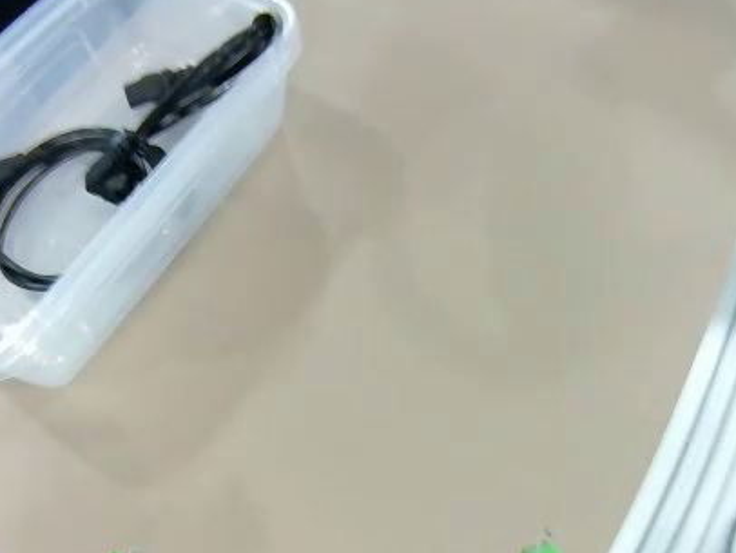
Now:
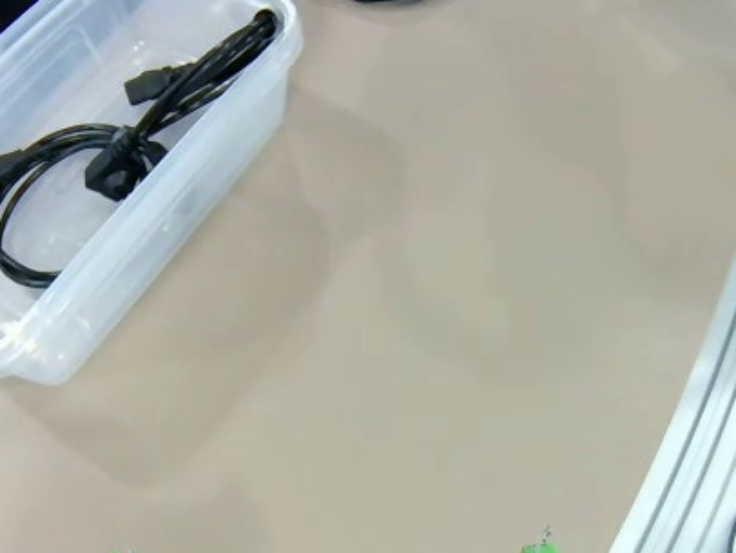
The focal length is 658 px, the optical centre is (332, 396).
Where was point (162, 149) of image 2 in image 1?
[161, 152]
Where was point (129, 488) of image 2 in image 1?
[129, 490]
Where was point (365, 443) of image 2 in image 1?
[364, 444]
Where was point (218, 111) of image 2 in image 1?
[216, 114]
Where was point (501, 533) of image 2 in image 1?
[499, 535]
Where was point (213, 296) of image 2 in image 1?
[212, 298]
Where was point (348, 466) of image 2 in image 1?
[348, 468]
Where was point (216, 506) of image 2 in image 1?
[216, 508]
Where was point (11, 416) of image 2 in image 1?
[12, 418]
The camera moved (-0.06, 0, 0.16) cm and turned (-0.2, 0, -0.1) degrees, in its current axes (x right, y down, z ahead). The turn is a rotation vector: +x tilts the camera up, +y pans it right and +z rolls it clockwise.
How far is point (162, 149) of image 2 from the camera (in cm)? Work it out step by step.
Same point in image 1: (161, 152)
Lens distortion: too large to triangulate
Depth ≈ 45.8 cm
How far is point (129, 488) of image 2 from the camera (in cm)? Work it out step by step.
Same point in image 1: (129, 490)
Lens distortion: too large to triangulate
Depth ≈ 43.6 cm
